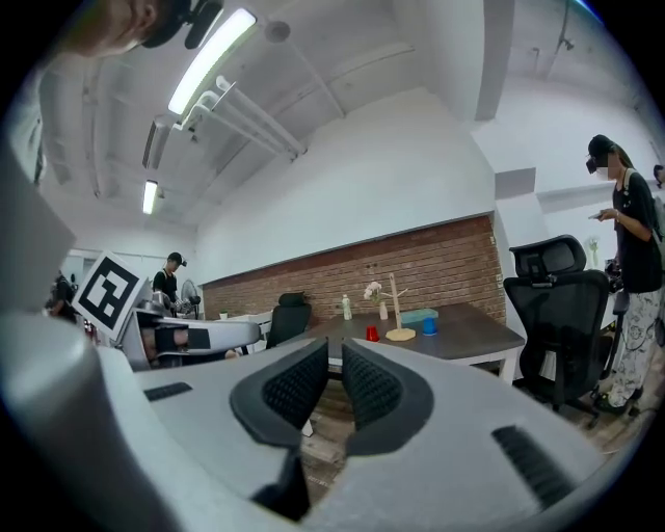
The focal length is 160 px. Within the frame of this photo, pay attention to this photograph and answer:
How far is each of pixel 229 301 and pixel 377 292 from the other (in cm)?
291.8

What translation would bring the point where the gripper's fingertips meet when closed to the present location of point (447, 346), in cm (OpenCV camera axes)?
(47.2, 29.7, 40.5)

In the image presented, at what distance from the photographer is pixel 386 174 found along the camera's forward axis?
1276 millimetres

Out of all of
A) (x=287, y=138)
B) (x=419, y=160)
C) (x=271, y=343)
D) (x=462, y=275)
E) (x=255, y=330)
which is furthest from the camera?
(x=287, y=138)

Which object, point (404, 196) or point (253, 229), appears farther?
point (253, 229)

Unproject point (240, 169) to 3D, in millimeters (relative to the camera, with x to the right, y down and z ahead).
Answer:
(-1618, -1586, 2248)

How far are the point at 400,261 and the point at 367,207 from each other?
565 mm

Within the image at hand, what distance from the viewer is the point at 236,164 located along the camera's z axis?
2105 mm

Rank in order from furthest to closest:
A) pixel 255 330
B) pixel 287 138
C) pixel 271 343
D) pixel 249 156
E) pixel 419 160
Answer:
1. pixel 249 156
2. pixel 287 138
3. pixel 271 343
4. pixel 419 160
5. pixel 255 330

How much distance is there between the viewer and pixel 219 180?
2354 millimetres

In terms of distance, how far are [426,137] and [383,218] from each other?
90.9 centimetres

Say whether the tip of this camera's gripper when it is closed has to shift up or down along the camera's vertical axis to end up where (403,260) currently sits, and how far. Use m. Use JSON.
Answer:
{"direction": "up", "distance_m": 0.062}

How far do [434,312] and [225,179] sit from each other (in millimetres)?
3574

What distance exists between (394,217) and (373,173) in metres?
0.498

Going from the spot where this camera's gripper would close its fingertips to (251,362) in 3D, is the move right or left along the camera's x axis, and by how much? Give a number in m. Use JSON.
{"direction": "left", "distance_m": 0.036}

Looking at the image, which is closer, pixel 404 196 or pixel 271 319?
pixel 404 196

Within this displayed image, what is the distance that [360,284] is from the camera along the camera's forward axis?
4.842 feet

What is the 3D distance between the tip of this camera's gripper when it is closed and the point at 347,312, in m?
1.268

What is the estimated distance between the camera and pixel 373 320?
3.726ft

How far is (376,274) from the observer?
1.405 meters

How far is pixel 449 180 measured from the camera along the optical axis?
3.316 ft

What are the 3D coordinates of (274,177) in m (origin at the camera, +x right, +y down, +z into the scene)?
(-0.860, -1.227, 2.038)

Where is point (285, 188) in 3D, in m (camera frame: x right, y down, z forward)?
(-0.639, -0.956, 1.897)

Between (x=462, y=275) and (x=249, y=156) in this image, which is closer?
(x=462, y=275)

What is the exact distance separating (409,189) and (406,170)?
0.624 feet

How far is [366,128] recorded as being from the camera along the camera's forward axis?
1396mm

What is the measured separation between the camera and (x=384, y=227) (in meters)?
1.265
